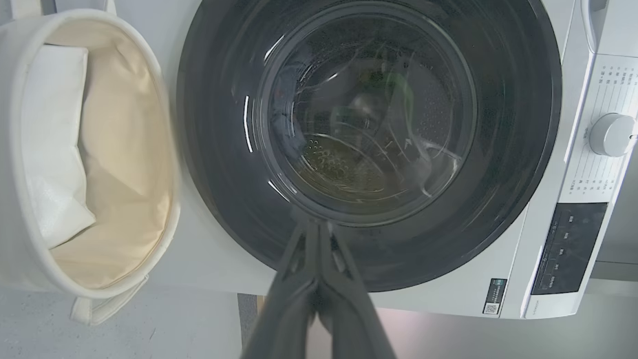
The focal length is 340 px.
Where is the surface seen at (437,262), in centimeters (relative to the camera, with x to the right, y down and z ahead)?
(16.1, 11.3, 45.4)

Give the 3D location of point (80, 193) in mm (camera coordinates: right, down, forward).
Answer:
(-323, 20, 460)

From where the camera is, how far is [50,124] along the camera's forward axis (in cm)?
38.5

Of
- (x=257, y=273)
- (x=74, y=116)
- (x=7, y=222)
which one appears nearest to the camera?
(x=7, y=222)

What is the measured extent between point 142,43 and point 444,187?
402 mm

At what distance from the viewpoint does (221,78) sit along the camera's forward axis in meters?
0.431

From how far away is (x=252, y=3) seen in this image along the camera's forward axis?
1.314 feet

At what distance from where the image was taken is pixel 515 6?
0.372 metres

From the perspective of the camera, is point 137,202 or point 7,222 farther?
point 137,202

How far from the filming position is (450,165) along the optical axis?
45.0 centimetres

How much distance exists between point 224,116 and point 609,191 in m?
0.543

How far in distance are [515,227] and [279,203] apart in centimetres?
34.7

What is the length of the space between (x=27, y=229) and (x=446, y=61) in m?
0.459

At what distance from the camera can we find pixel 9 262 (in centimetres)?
29.1

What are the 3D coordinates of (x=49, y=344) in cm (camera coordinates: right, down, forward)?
(-45.5, 27.8, 55.5)

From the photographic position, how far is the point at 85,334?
25.02 inches

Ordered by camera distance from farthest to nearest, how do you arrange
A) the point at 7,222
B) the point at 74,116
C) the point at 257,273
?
the point at 257,273, the point at 74,116, the point at 7,222

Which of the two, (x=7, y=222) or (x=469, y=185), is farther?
(x=469, y=185)

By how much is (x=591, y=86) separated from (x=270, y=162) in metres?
0.436

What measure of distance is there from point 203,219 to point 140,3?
12.29 inches

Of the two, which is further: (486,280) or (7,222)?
(486,280)

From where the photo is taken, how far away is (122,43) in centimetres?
36.7

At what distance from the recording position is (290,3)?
1.338 ft
